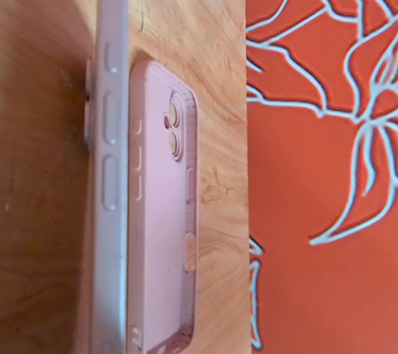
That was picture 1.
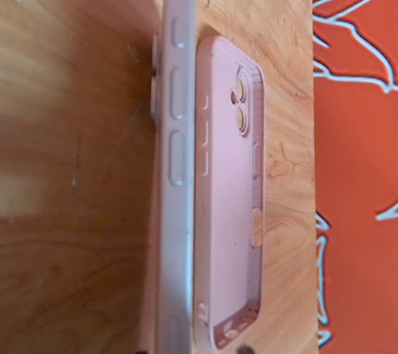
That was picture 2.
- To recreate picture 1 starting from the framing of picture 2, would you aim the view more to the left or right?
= right
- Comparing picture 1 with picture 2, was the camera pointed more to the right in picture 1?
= yes
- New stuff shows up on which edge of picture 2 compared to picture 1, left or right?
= left
